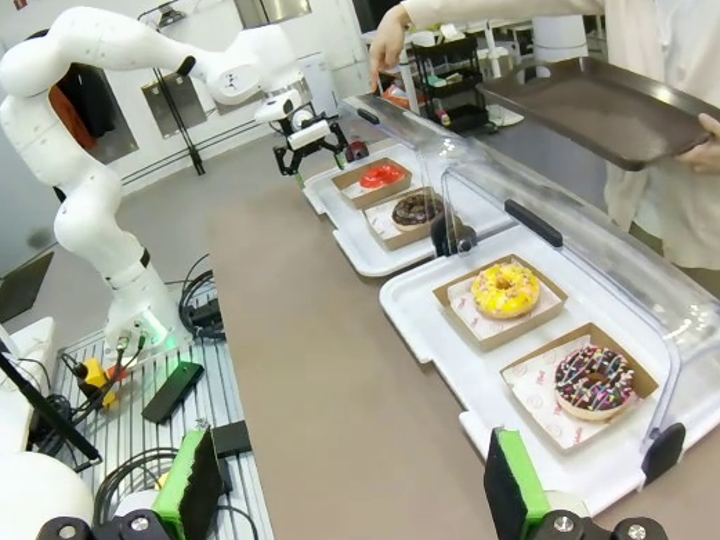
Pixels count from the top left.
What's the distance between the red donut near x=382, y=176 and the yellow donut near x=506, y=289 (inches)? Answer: 18.1 in
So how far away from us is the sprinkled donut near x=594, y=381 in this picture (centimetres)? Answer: 50.1 cm
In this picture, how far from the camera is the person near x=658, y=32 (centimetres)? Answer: 57.9 cm
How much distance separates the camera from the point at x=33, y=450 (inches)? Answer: 34.8 in
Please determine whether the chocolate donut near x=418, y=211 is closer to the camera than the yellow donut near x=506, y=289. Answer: nope
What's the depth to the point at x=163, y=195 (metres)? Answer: 3.954 m
